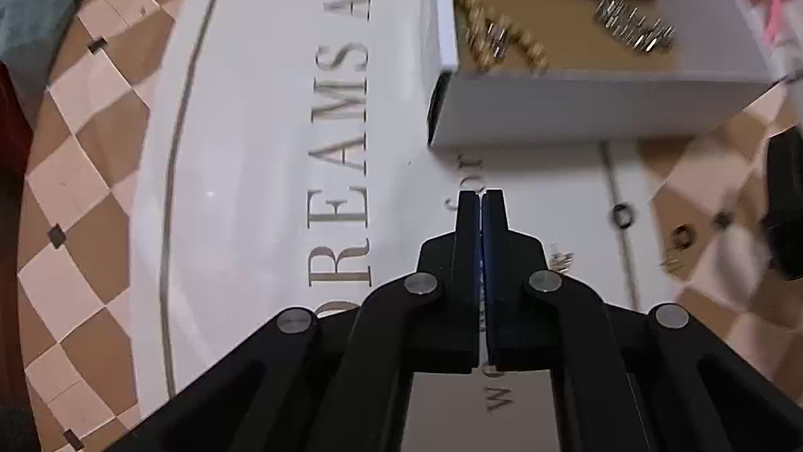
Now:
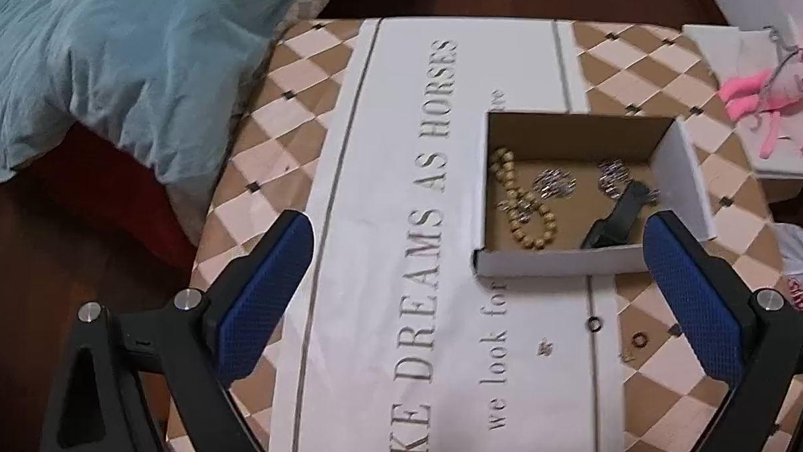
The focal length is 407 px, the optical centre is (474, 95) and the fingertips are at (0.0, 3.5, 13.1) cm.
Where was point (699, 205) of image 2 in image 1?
[750, 37]
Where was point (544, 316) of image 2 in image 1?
[548, 204]
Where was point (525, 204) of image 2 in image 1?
[498, 33]
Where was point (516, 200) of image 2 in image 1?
[486, 25]
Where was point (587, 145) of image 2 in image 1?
out of view
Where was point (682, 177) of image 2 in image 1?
[714, 4]
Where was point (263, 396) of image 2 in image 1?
[120, 380]
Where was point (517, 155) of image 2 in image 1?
out of view
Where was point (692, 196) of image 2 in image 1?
[737, 26]
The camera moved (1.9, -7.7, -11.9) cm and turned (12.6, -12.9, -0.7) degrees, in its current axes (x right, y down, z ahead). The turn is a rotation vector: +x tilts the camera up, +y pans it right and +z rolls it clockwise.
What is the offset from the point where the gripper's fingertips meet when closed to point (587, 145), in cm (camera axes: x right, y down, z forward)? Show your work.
Match in image 1: out of view, so can't triangulate
Estimated depth ≈ 35.3 cm
Right of the camera ≈ 10.1 cm
Down from the camera ≈ 4.5 cm
From the fingertips = (right, down, depth) − fingertips = (10.1, 4.5, 35.3) − (0.0, 3.5, 13.1) = (10.1, 1.0, 22.2) cm
Between the fingers? no
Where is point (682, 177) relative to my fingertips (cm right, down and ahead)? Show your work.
Match in image 1: (714, 4)
Lens distortion: noticeable, but triangulation still works here
With the camera's turn undone = (714, 4) rotated by (-12.6, 12.9, 0.7) degrees = (851, 91)
Shift in x = 851 − 682 = 169 px
Pixels from centre = 851 − 474 = 377 px
Depth = (focal length × move right − pixels from centre × move ahead) / shift = (407 × 1.9 − 377 × (-11.9)) / 169 = (773.3 − (-4486.3)) / 169 = 5259.6 / 169 = 31.1 cm
Right of the camera ≈ 17.7 cm
Down from the camera ≈ 7.0 cm
From the fingertips = (right, down, depth) − fingertips = (17.7, 7.0, 31.1) − (0.0, 3.5, 13.1) = (17.7, 3.5, 18.0) cm
Between the fingers? no
